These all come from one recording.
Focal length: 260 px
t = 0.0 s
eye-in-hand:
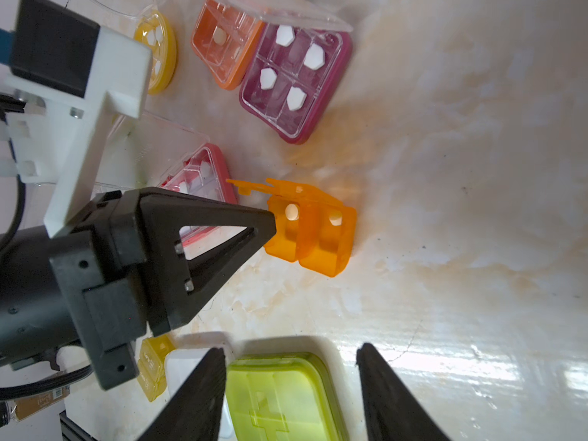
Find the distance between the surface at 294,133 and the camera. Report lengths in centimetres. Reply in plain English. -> The surface at 294,133 sits 17.4 cm from the camera.
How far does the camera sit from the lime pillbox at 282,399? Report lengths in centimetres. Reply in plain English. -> Measured from the camera, the lime pillbox at 282,399 is 18.7 cm away.
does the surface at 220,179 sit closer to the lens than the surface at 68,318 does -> no
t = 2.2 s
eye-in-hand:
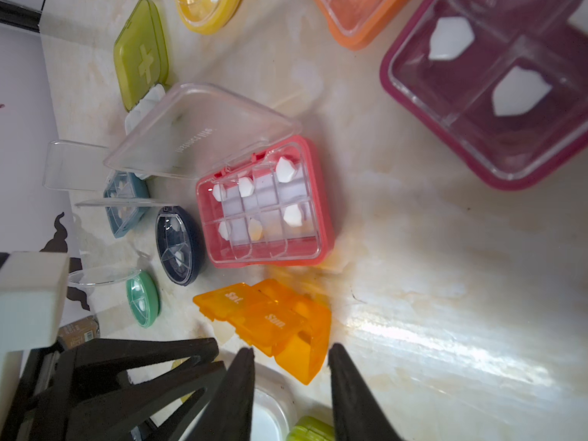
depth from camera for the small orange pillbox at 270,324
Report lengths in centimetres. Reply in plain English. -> From where the picture was taken, the small orange pillbox at 270,324 is about 14.0 cm away.
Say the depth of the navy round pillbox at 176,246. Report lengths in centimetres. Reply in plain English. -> The depth at the navy round pillbox at 176,246 is 26.4 cm.
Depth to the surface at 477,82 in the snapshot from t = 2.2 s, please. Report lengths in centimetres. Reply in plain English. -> The distance from the camera to the surface at 477,82 in the snapshot from t = 2.2 s is 9.3 cm.
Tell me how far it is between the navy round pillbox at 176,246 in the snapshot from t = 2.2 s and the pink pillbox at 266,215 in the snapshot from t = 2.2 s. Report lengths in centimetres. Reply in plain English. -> The estimated distance from the pink pillbox at 266,215 in the snapshot from t = 2.2 s to the navy round pillbox at 176,246 in the snapshot from t = 2.2 s is 13.4 cm.
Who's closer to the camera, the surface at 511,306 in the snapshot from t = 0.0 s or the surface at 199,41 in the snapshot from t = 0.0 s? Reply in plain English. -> The nearer to the camera, of the surface at 511,306 in the snapshot from t = 0.0 s and the surface at 199,41 in the snapshot from t = 0.0 s, is the surface at 511,306 in the snapshot from t = 0.0 s.
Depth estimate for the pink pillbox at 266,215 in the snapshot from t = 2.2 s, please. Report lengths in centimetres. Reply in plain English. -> Seen from the camera, the pink pillbox at 266,215 in the snapshot from t = 2.2 s lies at a depth of 18.1 cm.
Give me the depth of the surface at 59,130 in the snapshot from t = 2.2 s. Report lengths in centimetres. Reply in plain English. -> The camera sees the surface at 59,130 in the snapshot from t = 2.2 s at a depth of 58.0 cm.
